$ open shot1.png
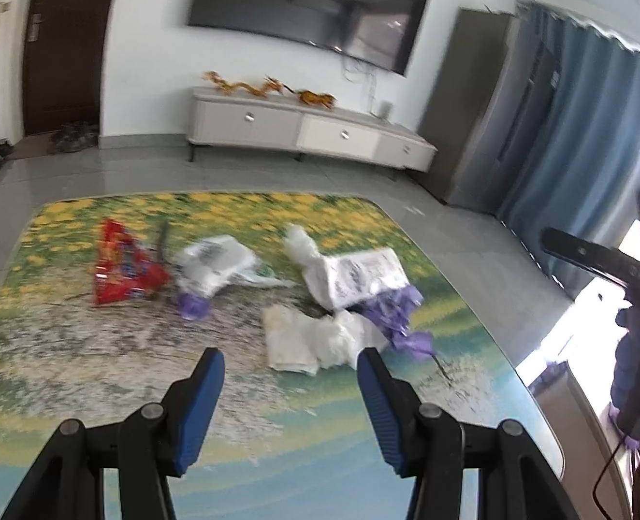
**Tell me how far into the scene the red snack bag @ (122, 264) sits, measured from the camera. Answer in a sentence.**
From the viewpoint of this photo, the red snack bag @ (122, 264) is 23.4 cm away.

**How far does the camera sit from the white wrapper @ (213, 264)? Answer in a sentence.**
From the viewpoint of this photo, the white wrapper @ (213, 264) is 23.3 cm away.

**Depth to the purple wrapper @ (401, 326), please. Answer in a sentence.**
From the viewpoint of this photo, the purple wrapper @ (401, 326) is 28.1 cm away.

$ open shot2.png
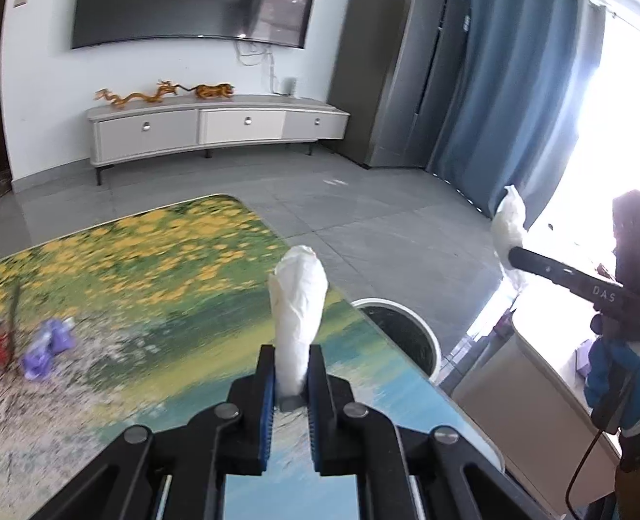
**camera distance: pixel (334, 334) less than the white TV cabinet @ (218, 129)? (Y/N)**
Y

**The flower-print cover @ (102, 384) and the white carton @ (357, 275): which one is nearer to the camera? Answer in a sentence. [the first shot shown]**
Of the white carton @ (357, 275) and the flower-print cover @ (102, 384), the one nearer the lens is the flower-print cover.

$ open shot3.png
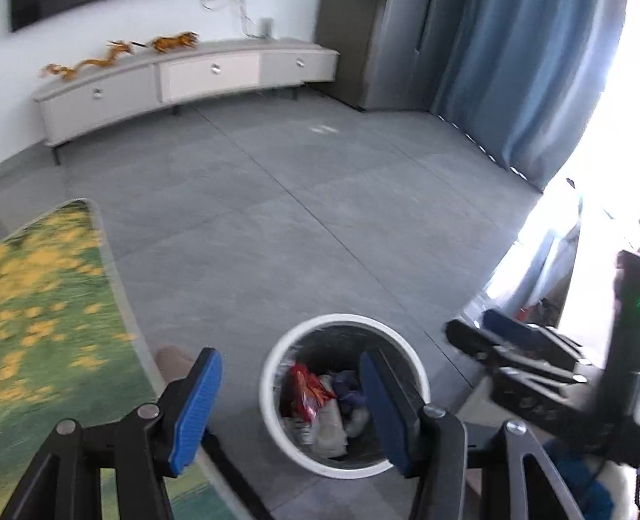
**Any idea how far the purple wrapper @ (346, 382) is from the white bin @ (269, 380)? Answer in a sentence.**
The vector from the purple wrapper @ (346, 382) to the white bin @ (269, 380) has a length of 19.0 cm.

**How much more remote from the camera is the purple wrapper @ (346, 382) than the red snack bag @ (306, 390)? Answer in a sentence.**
The additional distance from the camera to the purple wrapper @ (346, 382), beyond the red snack bag @ (306, 390), is 6.8 cm.

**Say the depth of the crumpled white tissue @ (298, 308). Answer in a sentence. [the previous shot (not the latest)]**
The crumpled white tissue @ (298, 308) sits 11.8 cm from the camera.

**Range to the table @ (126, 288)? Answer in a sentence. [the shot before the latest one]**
The table @ (126, 288) appears at a camera distance of 29.2 cm.

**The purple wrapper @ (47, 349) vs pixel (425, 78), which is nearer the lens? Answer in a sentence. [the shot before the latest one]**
Between the purple wrapper @ (47, 349) and pixel (425, 78), the one that comes first in depth is the purple wrapper @ (47, 349).

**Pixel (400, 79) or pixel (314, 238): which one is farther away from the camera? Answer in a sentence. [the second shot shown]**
Of the two, pixel (400, 79) and pixel (314, 238), the farther is pixel (400, 79).

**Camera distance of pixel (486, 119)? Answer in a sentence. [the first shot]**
In camera coordinates, pixel (486, 119) has a depth of 177.3 cm.

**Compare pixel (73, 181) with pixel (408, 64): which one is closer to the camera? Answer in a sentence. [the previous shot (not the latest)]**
Pixel (73, 181) and pixel (408, 64) differ in depth, and the closer of them is pixel (73, 181).

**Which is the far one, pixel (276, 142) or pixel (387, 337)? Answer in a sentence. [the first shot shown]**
Of pixel (276, 142) and pixel (387, 337), the one sitting further away is pixel (276, 142).

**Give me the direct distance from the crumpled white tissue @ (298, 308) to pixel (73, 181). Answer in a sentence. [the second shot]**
The 3D distance between the crumpled white tissue @ (298, 308) and pixel (73, 181) comes to 190.3 cm.

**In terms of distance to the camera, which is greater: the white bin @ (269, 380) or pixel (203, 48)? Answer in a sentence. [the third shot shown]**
Between the white bin @ (269, 380) and pixel (203, 48), the greater distance from the camera belongs to pixel (203, 48).

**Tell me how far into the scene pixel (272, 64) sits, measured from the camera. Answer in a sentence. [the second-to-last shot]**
The range from the camera to pixel (272, 64) is 180.5 cm.

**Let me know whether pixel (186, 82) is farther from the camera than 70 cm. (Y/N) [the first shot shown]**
Y

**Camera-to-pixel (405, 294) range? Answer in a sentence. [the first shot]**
Measured from the camera, pixel (405, 294) is 29.1 cm away.

